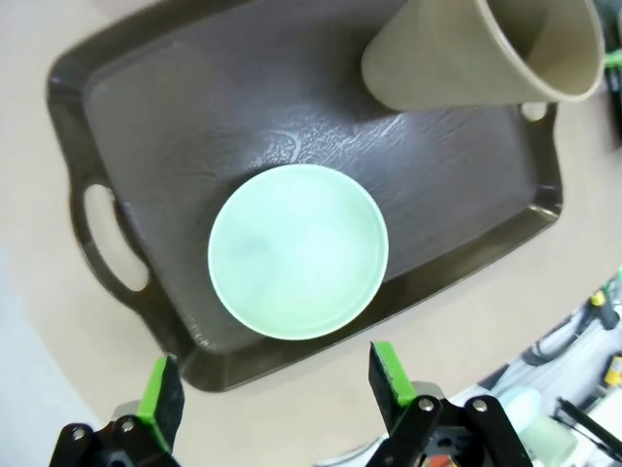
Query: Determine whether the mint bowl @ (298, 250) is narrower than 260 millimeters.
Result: Yep
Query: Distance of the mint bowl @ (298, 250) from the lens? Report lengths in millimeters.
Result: 263 millimeters
